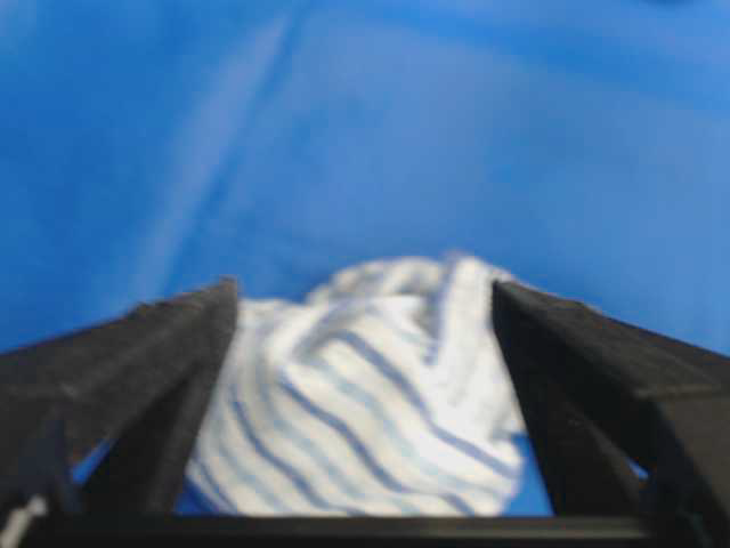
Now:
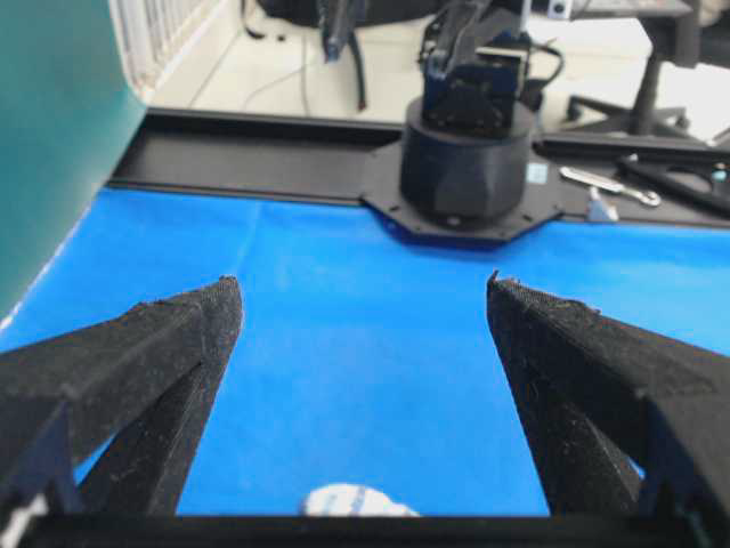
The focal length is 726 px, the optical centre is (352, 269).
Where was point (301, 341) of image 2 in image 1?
[406, 64]
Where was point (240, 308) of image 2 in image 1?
moved
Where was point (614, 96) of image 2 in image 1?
out of view
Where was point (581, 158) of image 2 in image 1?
out of view
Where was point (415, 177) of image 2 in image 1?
out of view
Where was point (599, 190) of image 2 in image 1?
out of view
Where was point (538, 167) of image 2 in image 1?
out of view
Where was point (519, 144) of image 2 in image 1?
out of view
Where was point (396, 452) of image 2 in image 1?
[514, 235]
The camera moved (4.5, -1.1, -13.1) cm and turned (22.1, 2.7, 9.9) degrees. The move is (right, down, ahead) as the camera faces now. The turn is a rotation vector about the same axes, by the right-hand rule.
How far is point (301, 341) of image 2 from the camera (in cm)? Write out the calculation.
In image 1: (406, 64)
Lens distortion: small
Without the rotation = (406, 64) rotated by (-22.1, -2.7, -9.9) degrees = (359, 345)
Disparity in x = 359 - 301 = 58 px
Pixels from centre = 359 - 352 = 7 px
Depth = (focal length × move right - pixels from centre × move ahead) / disparity = (726 × 4.5 - 7 × (-13.1)) / 58 = (3267 - (-91.7)) / 58 = 3358.7 / 58 = 57.9 cm
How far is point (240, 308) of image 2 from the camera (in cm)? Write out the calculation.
In image 1: it moved, so can't triangulate
Estimated depth ≈ 16.6 cm
